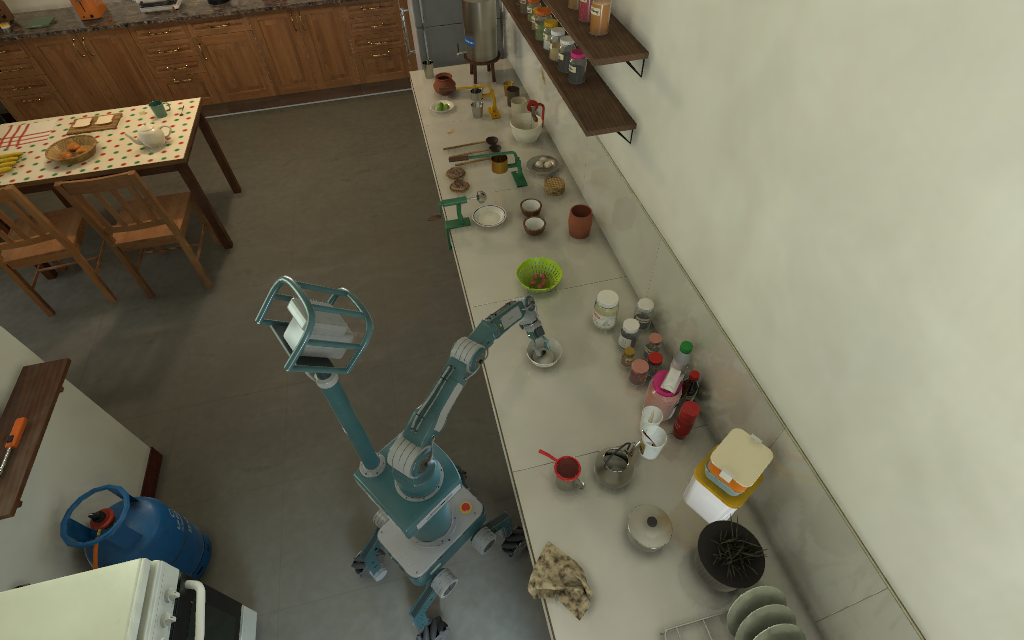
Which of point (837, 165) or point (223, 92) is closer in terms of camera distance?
point (837, 165)

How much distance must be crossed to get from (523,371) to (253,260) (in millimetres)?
2613

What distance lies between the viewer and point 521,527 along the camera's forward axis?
2.380 meters

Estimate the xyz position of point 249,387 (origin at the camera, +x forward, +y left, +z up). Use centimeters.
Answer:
(304.0, 152.4, -39.2)

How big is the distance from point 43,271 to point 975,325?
4.849m

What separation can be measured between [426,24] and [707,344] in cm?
307.9

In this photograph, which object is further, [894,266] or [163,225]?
[163,225]

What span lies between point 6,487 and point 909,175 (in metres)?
2.575

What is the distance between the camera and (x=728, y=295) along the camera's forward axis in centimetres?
158.6

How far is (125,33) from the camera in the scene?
14.229 feet

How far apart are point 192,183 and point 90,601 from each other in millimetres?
2658

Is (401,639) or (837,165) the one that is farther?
(401,639)

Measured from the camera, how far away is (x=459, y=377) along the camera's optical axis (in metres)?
1.659

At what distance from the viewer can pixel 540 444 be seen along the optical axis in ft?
6.031

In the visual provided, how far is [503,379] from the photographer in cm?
201.7

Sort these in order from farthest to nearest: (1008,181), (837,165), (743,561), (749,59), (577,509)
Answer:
(577,509)
(743,561)
(749,59)
(837,165)
(1008,181)

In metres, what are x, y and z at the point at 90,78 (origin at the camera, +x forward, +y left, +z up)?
(4.521, 3.640, 2.086)

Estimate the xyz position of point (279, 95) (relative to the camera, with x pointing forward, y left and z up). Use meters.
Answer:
(5.049, 2.242, 2.165)

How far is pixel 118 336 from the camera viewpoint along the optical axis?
3.313m

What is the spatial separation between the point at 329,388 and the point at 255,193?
347.7 centimetres

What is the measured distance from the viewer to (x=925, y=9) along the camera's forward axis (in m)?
0.848

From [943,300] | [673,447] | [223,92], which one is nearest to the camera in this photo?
[943,300]

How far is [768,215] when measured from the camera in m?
1.330
